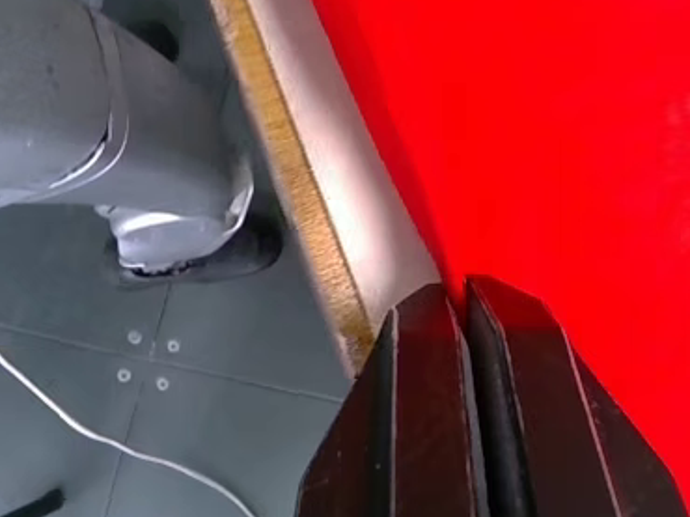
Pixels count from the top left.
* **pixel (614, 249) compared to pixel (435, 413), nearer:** pixel (435, 413)
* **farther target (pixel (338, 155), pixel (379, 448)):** pixel (338, 155)
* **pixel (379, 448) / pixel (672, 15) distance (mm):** 92
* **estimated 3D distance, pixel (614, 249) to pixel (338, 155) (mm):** 45
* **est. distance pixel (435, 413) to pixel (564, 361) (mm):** 15
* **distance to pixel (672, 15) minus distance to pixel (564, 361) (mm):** 42
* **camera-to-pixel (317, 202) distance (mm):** 107
